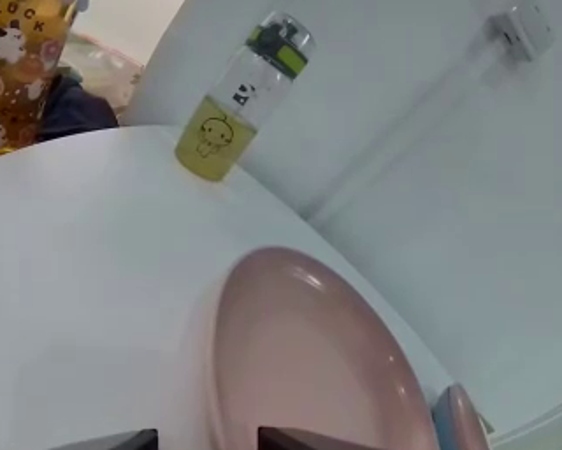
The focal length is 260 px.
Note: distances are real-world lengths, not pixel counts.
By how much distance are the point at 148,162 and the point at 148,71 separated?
18.9 centimetres

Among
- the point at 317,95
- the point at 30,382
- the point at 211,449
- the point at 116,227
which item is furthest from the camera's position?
the point at 317,95

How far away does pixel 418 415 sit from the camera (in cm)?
16.8

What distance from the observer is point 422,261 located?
1.749 ft

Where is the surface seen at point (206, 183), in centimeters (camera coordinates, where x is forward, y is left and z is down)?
(29.0, 7.9, -4.7)

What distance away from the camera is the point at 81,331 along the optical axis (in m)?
0.090

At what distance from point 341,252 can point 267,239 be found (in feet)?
0.876

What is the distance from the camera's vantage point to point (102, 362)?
3.42 inches

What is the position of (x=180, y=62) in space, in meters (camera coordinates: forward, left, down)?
(0.338, 0.122, -0.228)

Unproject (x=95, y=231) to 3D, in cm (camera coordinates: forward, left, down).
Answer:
(13.9, 11.1, -0.2)

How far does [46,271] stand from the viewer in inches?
3.85

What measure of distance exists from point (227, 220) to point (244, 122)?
0.100m

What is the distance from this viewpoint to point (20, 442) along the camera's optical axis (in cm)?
4.2

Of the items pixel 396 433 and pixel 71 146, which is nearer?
pixel 396 433

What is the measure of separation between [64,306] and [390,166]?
473 millimetres

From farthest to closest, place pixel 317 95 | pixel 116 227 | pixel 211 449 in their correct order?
pixel 317 95, pixel 116 227, pixel 211 449

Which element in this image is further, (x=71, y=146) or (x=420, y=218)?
(x=420, y=218)

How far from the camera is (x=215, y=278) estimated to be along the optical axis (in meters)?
0.185

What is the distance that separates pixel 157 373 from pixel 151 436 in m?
0.043

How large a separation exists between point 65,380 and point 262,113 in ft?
0.912

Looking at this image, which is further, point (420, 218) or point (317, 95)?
point (420, 218)

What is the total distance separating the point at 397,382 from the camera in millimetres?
188

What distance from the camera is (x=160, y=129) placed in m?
0.330
